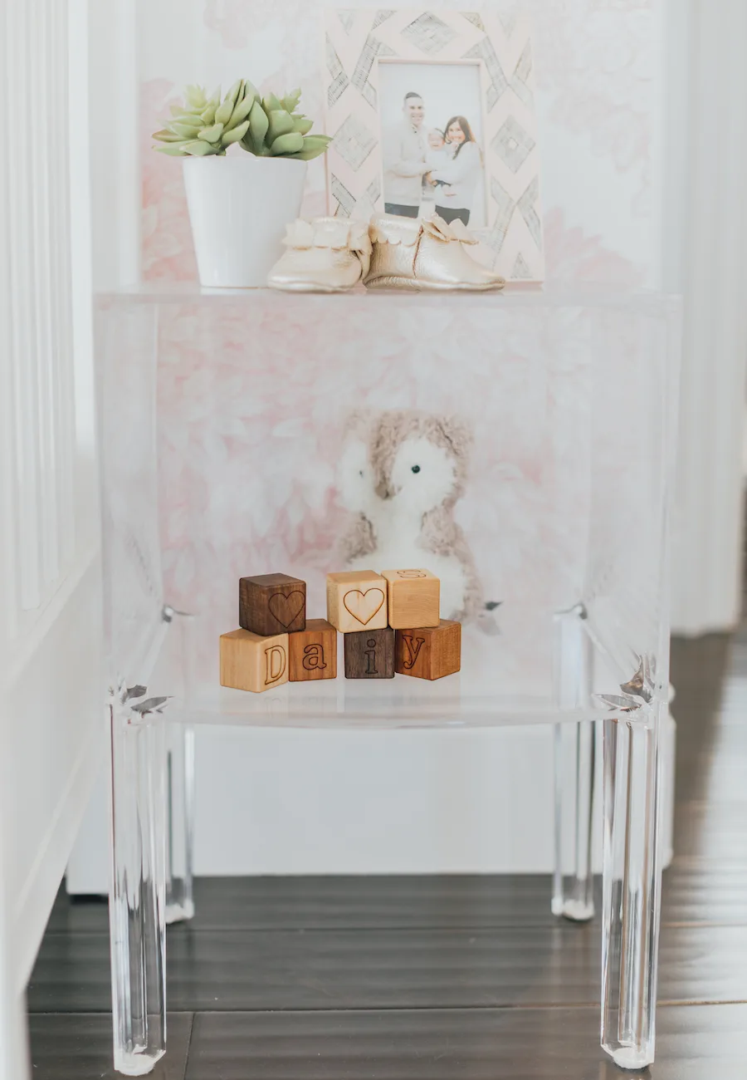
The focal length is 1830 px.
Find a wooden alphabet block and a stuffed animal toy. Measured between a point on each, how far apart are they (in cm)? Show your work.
Wooden alphabet block: pixel (254, 660), depth ≈ 130.5 cm
Stuffed animal toy: pixel (412, 503), depth ≈ 145.0 cm
Gap in the image plane ≈ 16.3 cm
Depth gap = 145.0 − 130.5 = 14.5 cm
Total distance = √(gap in the image plane² + depth gap²) = √(16.3² + 14.5²) = 21.8 cm
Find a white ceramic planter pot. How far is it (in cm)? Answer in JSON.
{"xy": [241, 214], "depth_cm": 133.6}
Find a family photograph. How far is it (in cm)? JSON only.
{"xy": [432, 143], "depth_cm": 146.6}
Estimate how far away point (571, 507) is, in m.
1.558
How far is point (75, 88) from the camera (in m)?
1.463
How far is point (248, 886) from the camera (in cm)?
158.3
